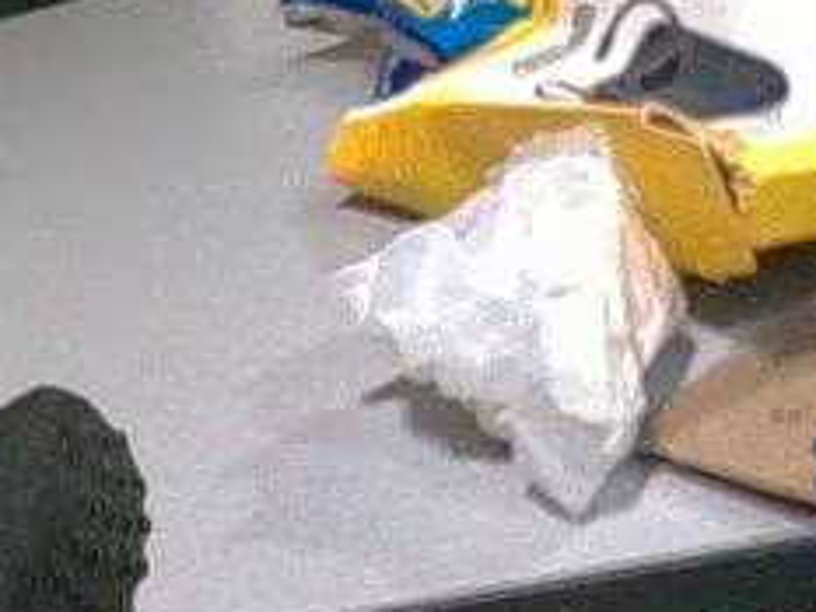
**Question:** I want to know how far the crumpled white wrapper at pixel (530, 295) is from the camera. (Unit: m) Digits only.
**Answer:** 0.251

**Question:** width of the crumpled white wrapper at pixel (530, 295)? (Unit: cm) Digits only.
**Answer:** 4.6

